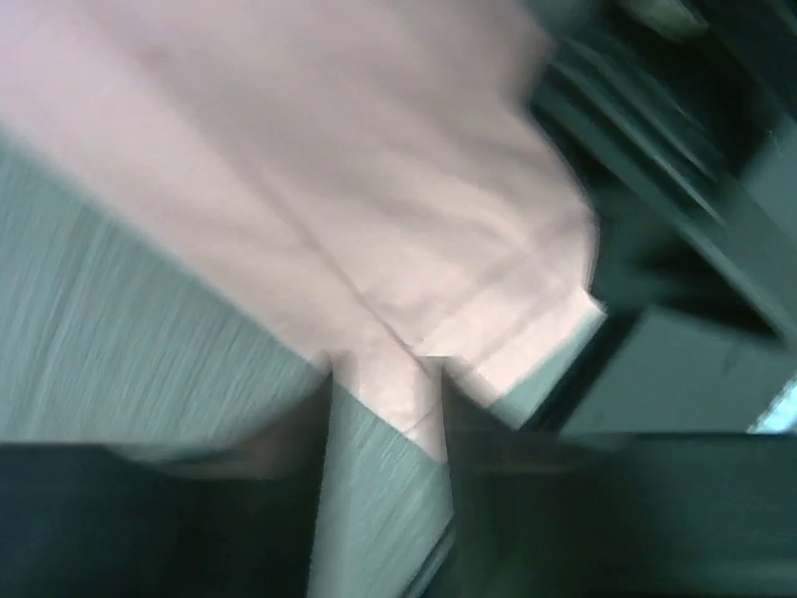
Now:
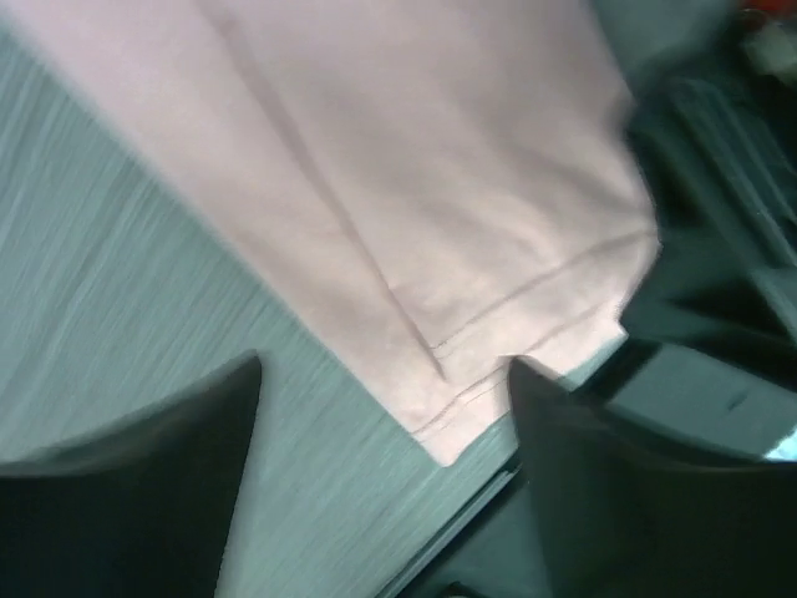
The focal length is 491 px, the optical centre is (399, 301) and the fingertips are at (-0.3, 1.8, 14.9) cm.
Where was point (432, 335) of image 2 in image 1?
[409, 334]
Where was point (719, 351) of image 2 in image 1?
[688, 311]
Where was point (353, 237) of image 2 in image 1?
[314, 247]
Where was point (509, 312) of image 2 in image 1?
[485, 300]
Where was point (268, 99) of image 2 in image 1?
[205, 124]
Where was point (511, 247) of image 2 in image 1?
[474, 234]
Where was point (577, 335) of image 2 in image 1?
[557, 314]
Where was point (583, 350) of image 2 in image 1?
[566, 328]
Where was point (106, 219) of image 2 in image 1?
[73, 264]
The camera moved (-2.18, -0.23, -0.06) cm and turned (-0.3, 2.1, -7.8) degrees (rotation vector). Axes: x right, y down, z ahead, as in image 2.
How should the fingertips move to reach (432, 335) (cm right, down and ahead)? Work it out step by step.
Match in image 1: (409, 334)
Lens distortion: small
Corrected for the turn = (409, 334) rotated by (0.3, -2.1, 7.8) degrees = (387, 331)
Disparity in x = 387 - 432 = -45 px
Pixels from centre = 387 - 399 = -12 px
Depth = (focal length * move right - pixels from centre * move ahead) / disparity = (491 * (-2.18) - (-12) * (-0.06)) / (-45) = (-1070.38 - 0.72) / (-45) = -1071.1 / (-45) = 23.8 cm
Right of the camera = (x - centre x) * depth / focal length = (432 - 399) * 23.8 / 491 = 1.6 cm
Down from the camera = (y - centre y) * depth / focal length = (335 - 301) * 23.8 / 491 = 1.6 cm
Offset = (right, down, depth) - fingertips = (1.6, 1.6, 23.8) - (-0.3, 1.8, 14.9) = (1.9, -0.2, 8.9) cm
Between the fingers? no
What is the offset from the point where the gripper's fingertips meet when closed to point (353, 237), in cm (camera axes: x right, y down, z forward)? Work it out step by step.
Match in image 1: (314, 247)
Lens distortion: small
Corrected for the turn = (314, 247) rotated by (0.3, -2.1, 7.8) degrees = (304, 232)
Disparity in x = 304 - 353 = -49 px
Pixels from centre = 304 - 399 = -95 px
Depth = (focal length * move right - pixels from centre * move ahead) / disparity = (491 * (-2.18) - (-95) * (-0.06)) / (-49) = (-1070.38 - 5.7) / (-49) = -1076.08 / (-49) = 22.0 cm
Right of the camera = (x - centre x) * depth / focal length = (353 - 399) * 22.0 / 491 = -2.1 cm
Down from the camera = (y - centre y) * depth / focal length = (237 - 301) * 22.0 / 491 = -2.9 cm
Offset = (right, down, depth) - fingertips = (-2.1, -2.9, 22.0) - (-0.3, 1.8, 14.9) = (-1.8, -4.7, 7.1) cm
Between the fingers? no
